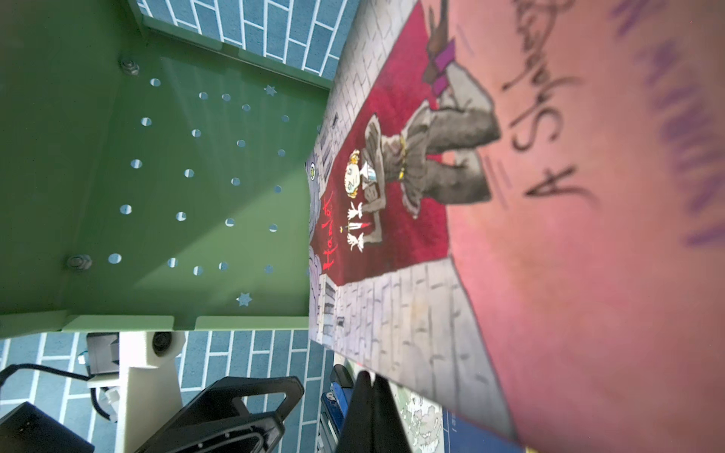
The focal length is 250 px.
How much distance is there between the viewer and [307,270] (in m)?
0.203

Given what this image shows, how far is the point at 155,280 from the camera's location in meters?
0.166

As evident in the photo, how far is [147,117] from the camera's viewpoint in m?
0.182

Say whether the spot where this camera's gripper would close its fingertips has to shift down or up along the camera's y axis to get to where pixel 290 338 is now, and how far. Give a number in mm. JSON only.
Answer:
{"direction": "down", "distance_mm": 168}

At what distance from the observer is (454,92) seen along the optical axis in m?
0.060

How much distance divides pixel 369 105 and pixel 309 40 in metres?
0.540

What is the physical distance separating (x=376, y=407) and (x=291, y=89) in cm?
23.6

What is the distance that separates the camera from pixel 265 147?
21.0cm

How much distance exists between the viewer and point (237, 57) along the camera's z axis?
0.206 meters

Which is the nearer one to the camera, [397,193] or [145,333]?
[397,193]

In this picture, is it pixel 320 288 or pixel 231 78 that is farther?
pixel 231 78

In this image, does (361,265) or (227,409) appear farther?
(227,409)

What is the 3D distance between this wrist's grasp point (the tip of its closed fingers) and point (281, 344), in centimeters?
55.3

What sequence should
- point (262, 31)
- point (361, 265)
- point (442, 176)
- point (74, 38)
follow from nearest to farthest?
1. point (442, 176)
2. point (361, 265)
3. point (74, 38)
4. point (262, 31)

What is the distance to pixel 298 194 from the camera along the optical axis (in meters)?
0.214

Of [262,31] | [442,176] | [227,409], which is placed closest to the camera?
[442,176]

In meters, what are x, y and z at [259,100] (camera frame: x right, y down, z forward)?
(-0.091, -0.107, 0.215)

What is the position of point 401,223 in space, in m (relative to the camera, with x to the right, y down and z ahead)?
(0.010, -0.004, 0.081)

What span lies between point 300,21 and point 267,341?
61.1cm

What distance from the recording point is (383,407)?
7.5 centimetres

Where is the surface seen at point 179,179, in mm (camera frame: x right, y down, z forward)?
(-135, -38, 183)

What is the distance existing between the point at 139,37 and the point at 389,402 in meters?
0.269

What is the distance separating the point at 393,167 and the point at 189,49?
0.218 metres

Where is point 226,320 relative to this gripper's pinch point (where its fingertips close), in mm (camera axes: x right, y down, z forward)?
(-94, 2, 76)

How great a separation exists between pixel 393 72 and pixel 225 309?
0.172 metres

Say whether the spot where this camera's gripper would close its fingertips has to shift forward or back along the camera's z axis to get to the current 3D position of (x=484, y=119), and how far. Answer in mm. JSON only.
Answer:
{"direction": "back", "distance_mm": 41}

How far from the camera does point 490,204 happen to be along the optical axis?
0.171ft
